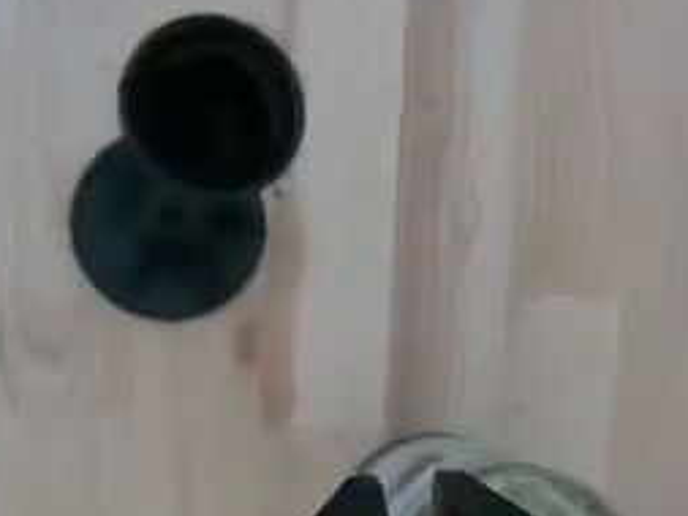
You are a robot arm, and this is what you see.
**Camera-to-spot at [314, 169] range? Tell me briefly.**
About 13.1 inches from the camera.

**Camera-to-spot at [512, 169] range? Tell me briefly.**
13.8 inches or so.

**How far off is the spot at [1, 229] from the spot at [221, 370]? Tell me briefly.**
Approximately 3.6 inches.

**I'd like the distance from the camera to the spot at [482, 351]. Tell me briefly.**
Its depth is about 13.4 inches.

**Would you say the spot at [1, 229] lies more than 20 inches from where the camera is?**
no

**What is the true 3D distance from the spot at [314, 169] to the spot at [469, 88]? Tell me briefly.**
Around 2.7 inches, point to point.

